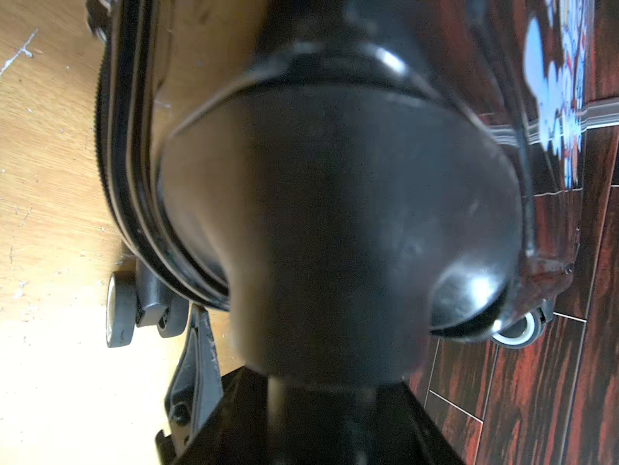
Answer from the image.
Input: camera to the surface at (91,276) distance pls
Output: roughly 22.1 cm
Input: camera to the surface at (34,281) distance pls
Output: roughly 19.9 cm
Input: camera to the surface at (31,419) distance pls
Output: roughly 20.7 cm
